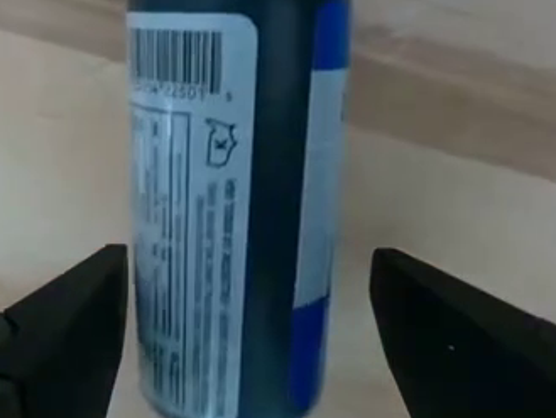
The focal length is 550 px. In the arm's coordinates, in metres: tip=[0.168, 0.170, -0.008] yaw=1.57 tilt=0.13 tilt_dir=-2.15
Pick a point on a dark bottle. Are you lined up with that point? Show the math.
Dark bottle: at (235, 158)
Going straight down, the gripper lands at: (253, 269)
Offset right in the picture ≈ -0.003 m
Offset up in the picture ≈ 0.028 m
Picture right, in the arm's axes = (cos(yaw), sin(yaw)) = (cos(1.57), sin(1.57)) = (0.001, 1.000)
Picture up, in the arm's axes = (-sin(yaw), cos(yaw)) = (-1.000, 0.001)
Move = offset right * picture right + offset up * picture up = -0.003 * (0.001, 1.000) + 0.028 * (-1.000, 0.001) = (-0.028, -0.003) m
New position = tip + move = (0.168, 0.170) + (-0.028, -0.003) = (0.140, 0.167) m
Length of the move = sqrt((-0.028)^2 + (-0.003)^2) = 0.028 m
Lined up (within 0.02 m)? 0.028 >= 0.02, so no
